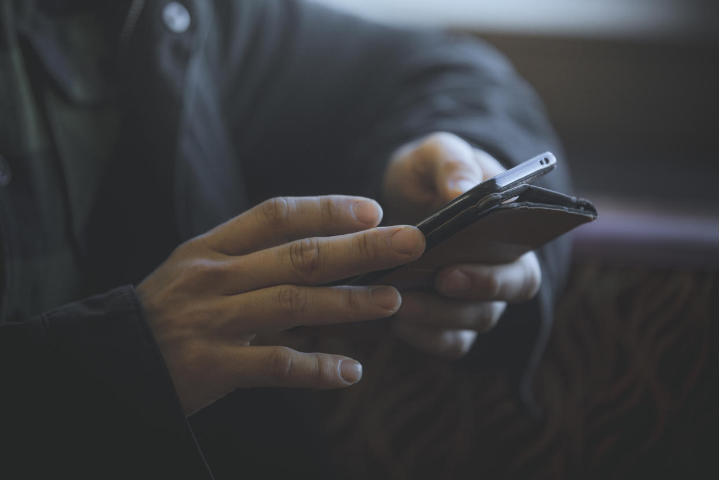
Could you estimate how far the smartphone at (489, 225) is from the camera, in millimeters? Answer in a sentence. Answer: The distance between the lens and the smartphone at (489, 225) is 302 millimetres.
